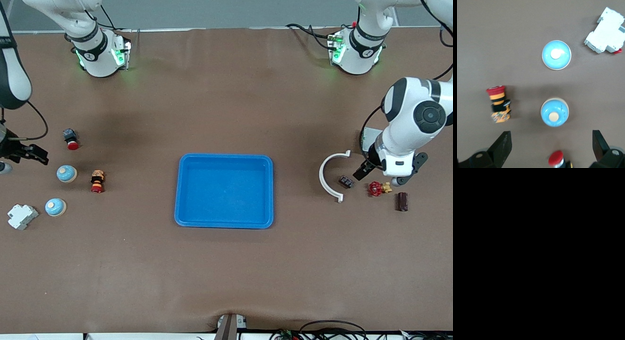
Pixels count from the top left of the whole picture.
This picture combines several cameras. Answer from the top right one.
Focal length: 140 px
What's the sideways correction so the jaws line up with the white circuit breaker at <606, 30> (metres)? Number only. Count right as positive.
0.102
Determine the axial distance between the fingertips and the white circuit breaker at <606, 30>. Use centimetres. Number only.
12.2
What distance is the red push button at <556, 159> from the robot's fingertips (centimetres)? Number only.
18.3
